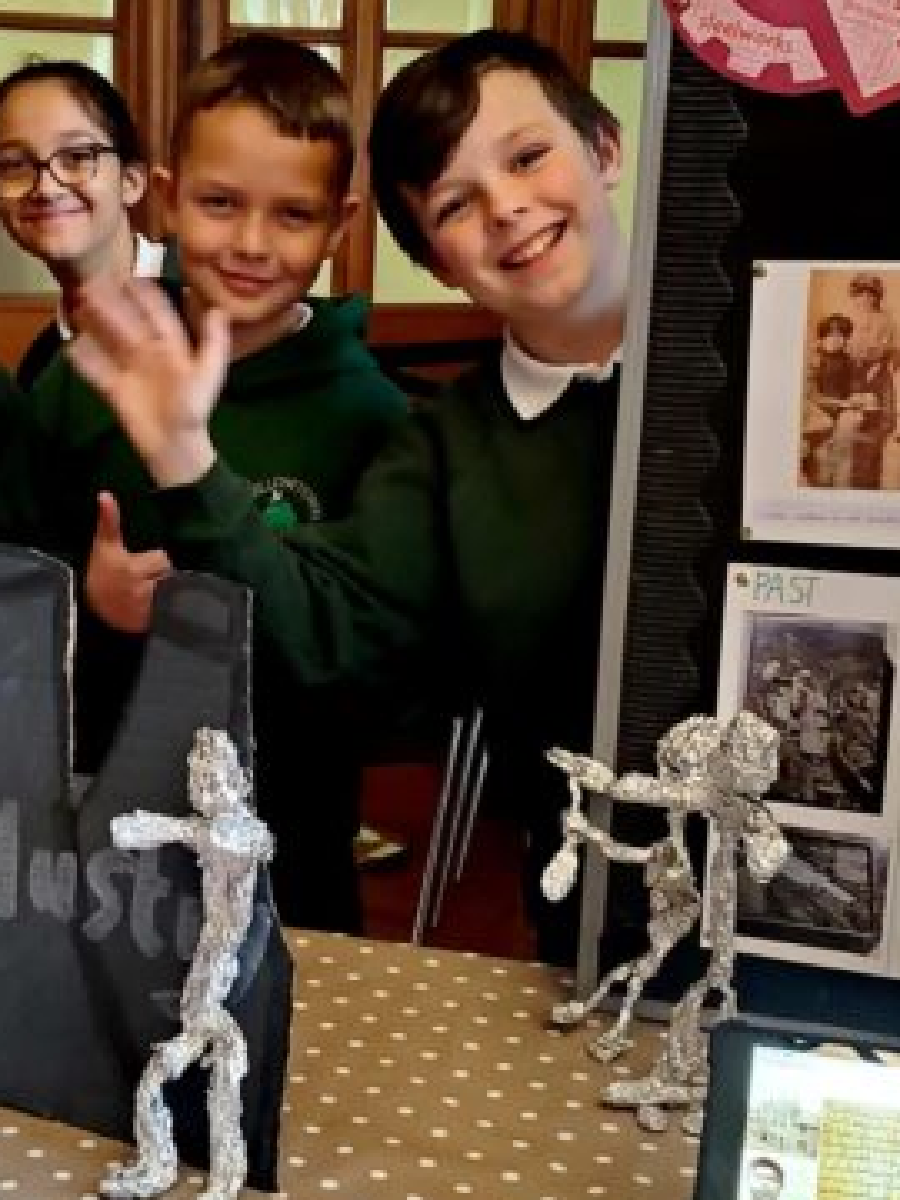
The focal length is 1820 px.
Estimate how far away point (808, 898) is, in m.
1.148
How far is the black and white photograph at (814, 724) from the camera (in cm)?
112.5
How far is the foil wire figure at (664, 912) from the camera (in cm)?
110.4
